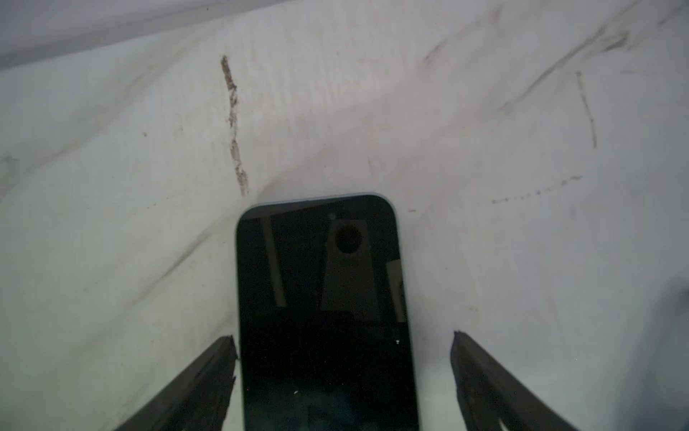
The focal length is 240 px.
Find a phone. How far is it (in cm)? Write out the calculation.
Location: (326, 346)
Edges: (239, 323), (406, 311)
Size in pixels = √((406 - 239)² + (323 - 311)²) = 167 px
Physical size ≈ 7.1 cm
Distance from the camera = focal length × physical size / size in pixels = 240 × 7.1 / 167 = 10.2 cm
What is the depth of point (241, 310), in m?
0.104
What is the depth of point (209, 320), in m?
0.112
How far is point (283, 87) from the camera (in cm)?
12.4
